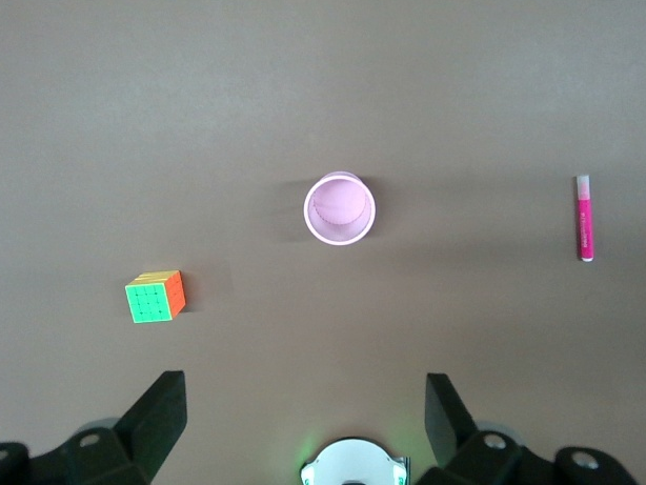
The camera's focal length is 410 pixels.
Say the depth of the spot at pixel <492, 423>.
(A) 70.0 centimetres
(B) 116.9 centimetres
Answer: (A) 70.0 centimetres
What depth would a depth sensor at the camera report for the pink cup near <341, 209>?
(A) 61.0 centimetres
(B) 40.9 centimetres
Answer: (A) 61.0 centimetres
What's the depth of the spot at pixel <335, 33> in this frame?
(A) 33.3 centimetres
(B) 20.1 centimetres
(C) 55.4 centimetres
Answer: (C) 55.4 centimetres
